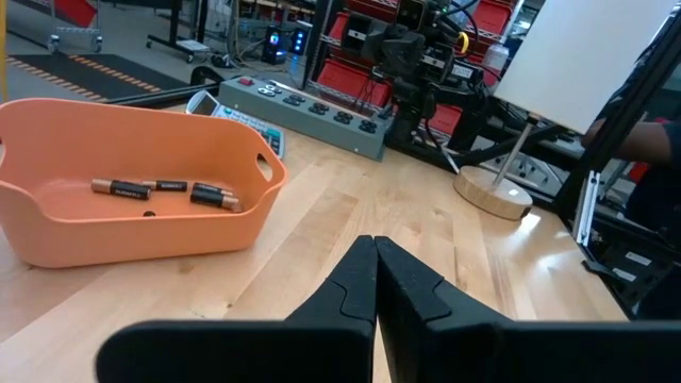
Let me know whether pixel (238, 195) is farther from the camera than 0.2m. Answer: Yes.
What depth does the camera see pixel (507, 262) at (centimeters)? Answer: I'd say 47.1cm.
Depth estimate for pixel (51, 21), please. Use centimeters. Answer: Looks like 341.4cm.
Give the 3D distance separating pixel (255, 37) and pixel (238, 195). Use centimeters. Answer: 535.7cm or so.
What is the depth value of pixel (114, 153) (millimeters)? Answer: Close to 338mm.
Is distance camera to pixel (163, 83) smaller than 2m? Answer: No.
